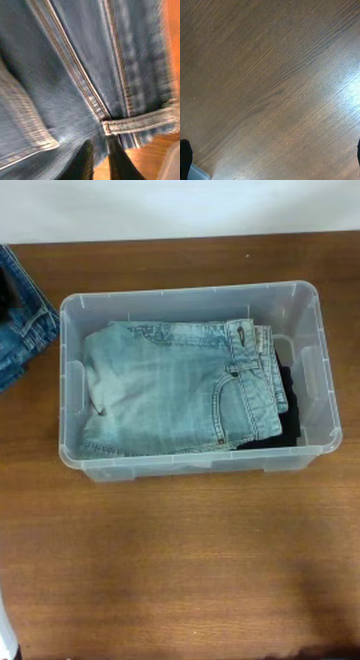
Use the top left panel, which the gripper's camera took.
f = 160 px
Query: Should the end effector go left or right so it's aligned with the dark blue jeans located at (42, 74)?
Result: Left.
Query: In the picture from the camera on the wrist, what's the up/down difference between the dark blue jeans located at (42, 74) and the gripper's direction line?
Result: 1.7 cm up.
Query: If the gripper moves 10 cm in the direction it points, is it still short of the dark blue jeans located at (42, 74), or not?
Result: No.
